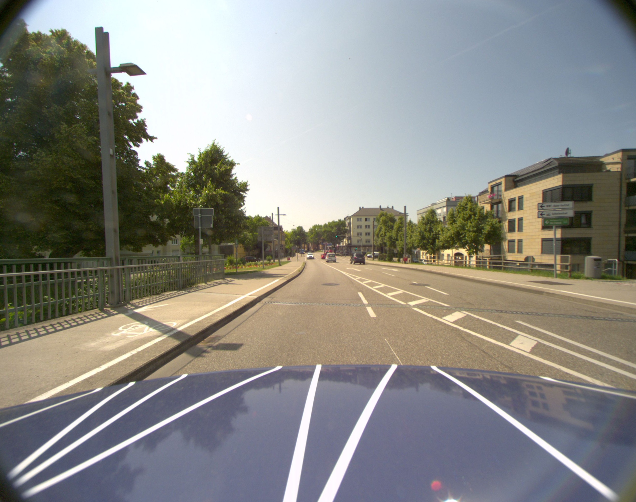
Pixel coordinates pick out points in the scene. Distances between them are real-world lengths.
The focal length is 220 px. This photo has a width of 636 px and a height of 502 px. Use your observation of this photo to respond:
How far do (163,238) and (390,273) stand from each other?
18031 millimetres

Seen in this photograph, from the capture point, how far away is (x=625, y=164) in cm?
2210

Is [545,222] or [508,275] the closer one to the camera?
[545,222]

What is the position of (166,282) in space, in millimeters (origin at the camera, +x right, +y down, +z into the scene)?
(-5582, 1060, 8171)

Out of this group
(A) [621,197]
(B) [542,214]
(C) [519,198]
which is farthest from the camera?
(C) [519,198]

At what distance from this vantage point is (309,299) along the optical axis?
25.5 feet

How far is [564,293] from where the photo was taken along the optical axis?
7.62m

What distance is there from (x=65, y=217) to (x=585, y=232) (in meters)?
42.1

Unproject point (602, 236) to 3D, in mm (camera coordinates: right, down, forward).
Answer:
(28557, -1742, 22491)

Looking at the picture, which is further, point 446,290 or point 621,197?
point 621,197

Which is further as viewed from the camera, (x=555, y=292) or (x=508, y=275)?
(x=508, y=275)

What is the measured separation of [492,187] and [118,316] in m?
42.1

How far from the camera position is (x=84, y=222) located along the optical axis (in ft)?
42.7

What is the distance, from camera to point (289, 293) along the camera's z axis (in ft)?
30.2

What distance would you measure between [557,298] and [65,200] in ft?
73.4

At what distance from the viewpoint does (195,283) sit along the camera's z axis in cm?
924

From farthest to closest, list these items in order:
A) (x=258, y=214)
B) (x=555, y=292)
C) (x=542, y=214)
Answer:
1. (x=258, y=214)
2. (x=542, y=214)
3. (x=555, y=292)

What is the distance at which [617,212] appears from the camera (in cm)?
2229

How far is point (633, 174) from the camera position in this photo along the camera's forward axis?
73.1 ft

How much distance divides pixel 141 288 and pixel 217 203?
7419mm

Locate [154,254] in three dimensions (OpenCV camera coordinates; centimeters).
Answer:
(-3430, 20, 4664)

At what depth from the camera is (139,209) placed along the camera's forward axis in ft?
44.9

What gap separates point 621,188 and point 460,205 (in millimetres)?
16570
